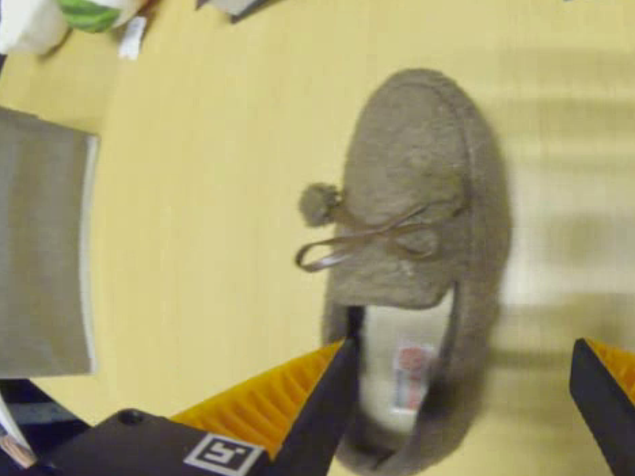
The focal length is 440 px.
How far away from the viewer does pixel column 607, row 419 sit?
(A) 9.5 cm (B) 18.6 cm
A

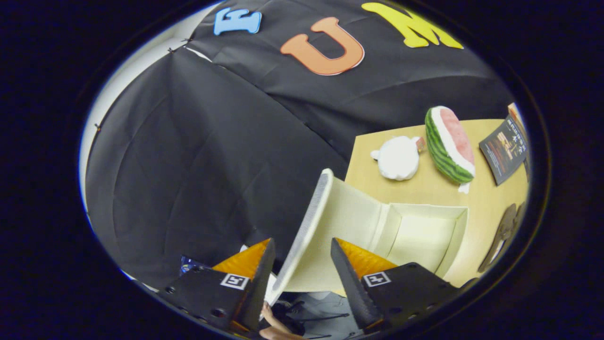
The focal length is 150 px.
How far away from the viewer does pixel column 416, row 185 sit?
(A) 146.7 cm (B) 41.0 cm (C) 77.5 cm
B

